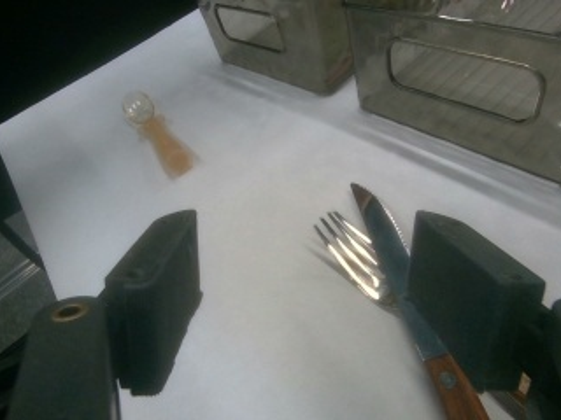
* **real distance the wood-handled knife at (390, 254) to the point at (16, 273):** 140.3 cm
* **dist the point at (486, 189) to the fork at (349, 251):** 8.1 cm
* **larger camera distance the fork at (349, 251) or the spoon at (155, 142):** the spoon
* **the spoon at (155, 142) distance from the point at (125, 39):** 89.4 cm
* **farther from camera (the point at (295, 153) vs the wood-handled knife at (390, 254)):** the point at (295, 153)
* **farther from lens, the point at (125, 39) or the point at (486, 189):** the point at (125, 39)
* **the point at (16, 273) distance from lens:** 122.5 cm
